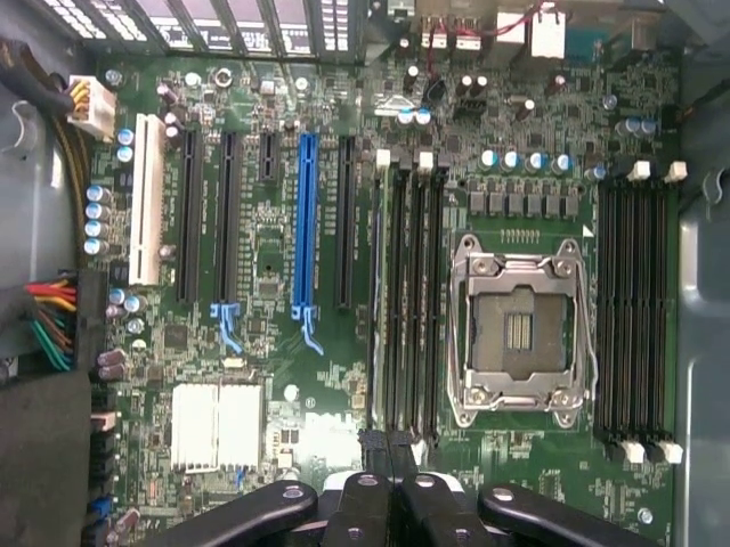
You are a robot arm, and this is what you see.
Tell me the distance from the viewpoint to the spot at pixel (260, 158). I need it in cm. Roughly 23.3 centimeters from the viewpoint.
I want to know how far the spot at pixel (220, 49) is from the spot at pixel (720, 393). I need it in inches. Close to 12.3 inches.
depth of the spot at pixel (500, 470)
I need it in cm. It's about 24.2 centimeters away.
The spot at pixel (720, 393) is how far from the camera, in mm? I'd say 223 millimeters.
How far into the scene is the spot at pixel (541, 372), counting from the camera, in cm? Close to 24.2 centimeters.
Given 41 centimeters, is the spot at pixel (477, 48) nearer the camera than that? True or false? True
